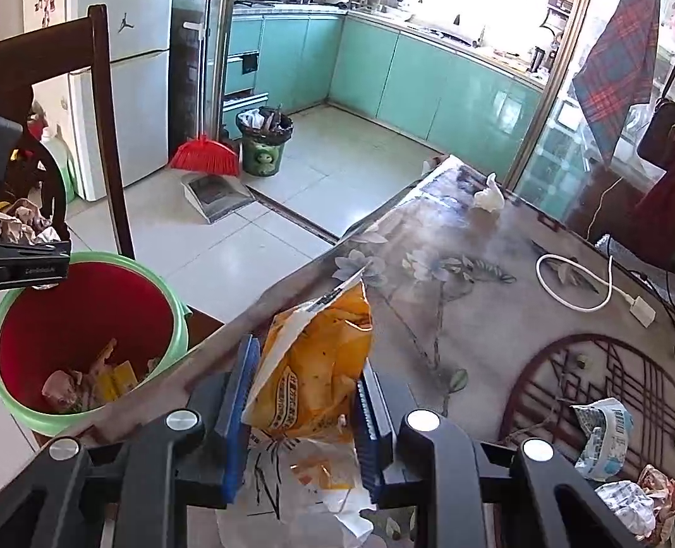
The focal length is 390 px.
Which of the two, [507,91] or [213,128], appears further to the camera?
[507,91]

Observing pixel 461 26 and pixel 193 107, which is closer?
pixel 193 107

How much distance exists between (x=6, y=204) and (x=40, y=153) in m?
0.096

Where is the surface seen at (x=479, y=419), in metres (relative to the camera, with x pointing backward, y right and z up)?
(-0.307, 0.125, -0.127)

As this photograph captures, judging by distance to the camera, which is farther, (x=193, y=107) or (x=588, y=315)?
(x=193, y=107)

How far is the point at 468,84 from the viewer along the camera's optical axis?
2.212m

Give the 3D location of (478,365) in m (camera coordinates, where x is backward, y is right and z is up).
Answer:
(-0.349, 0.135, -0.088)

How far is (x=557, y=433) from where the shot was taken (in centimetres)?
30.8

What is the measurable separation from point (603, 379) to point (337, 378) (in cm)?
42.8

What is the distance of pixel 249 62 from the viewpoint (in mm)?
1854

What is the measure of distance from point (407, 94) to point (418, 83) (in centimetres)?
11.7

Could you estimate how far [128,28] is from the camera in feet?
3.620

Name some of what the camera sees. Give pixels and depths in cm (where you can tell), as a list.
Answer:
- patterned table (456, 283): 42.8 cm
- white cable (576, 279)
- tissue (491, 197): 55.2 cm
- yellow snack bag (314, 365): 9.9 cm

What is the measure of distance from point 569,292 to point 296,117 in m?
2.387

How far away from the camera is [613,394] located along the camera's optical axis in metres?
0.355

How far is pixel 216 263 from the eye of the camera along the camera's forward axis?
4.546ft

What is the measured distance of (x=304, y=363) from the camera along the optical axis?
99 millimetres

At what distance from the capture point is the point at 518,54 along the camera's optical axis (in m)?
2.256
